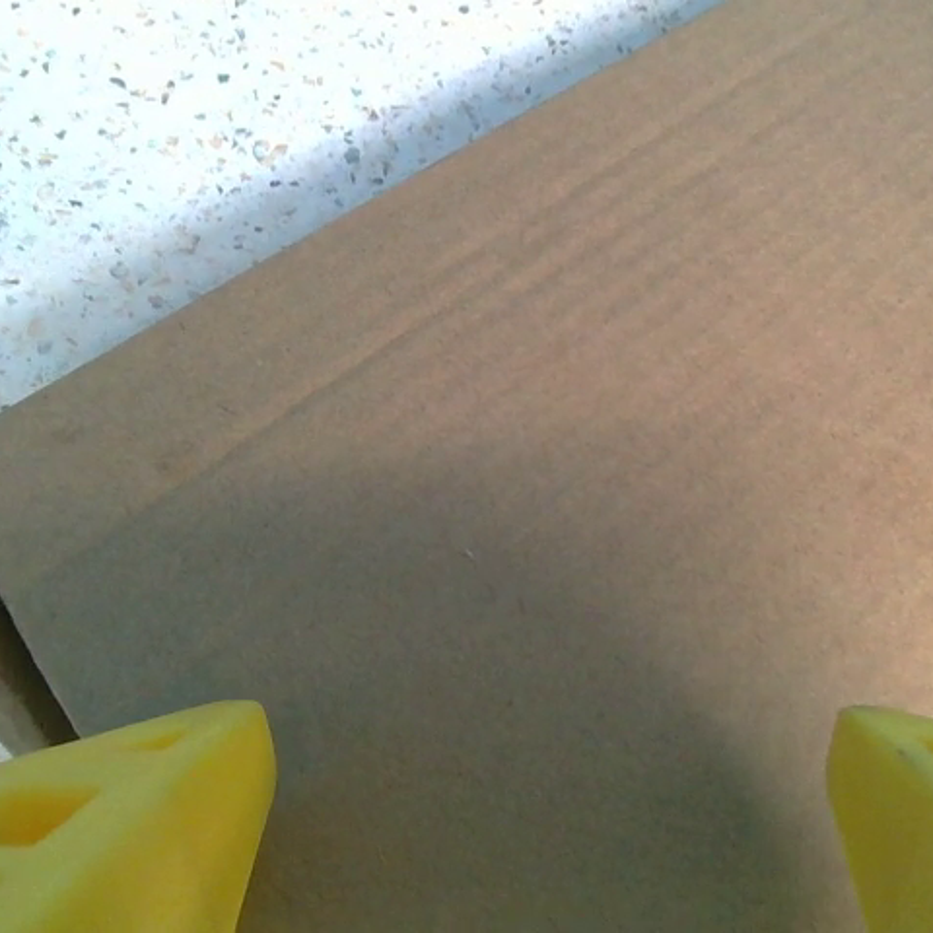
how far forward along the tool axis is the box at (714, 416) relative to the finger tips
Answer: 0.058 m
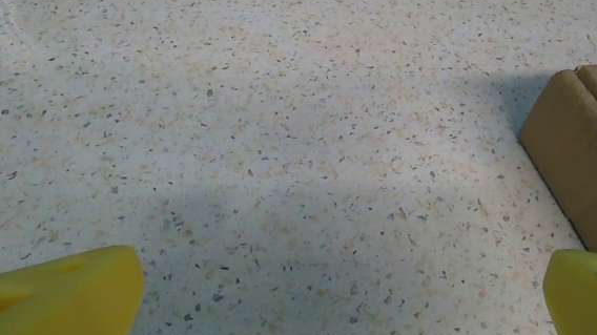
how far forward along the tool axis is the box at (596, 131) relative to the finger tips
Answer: 0.086 m
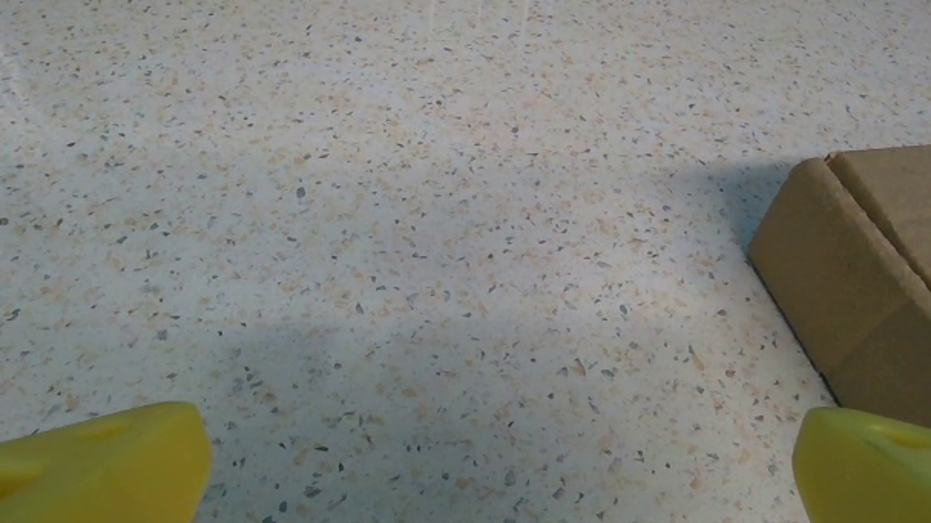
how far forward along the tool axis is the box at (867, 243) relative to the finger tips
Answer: 0.085 m
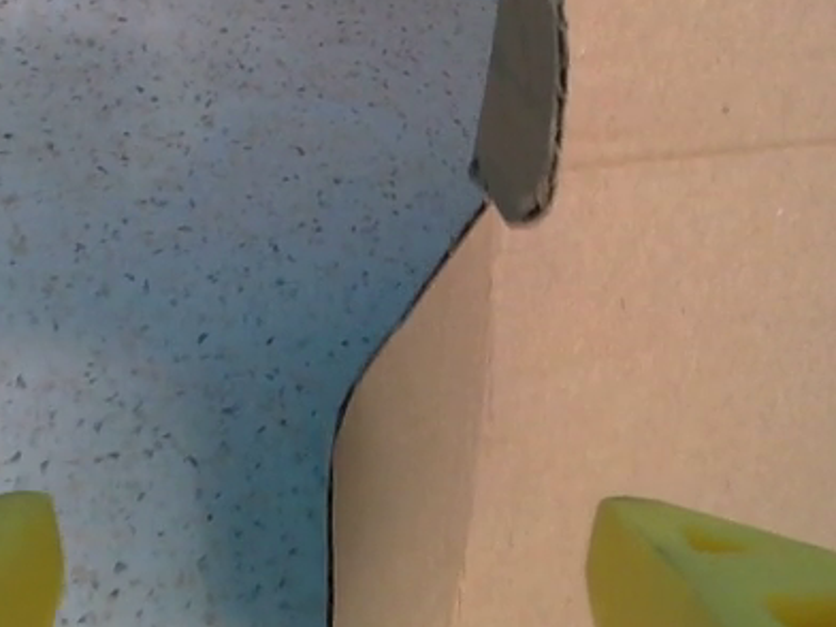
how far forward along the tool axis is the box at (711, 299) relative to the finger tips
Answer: 0.084 m
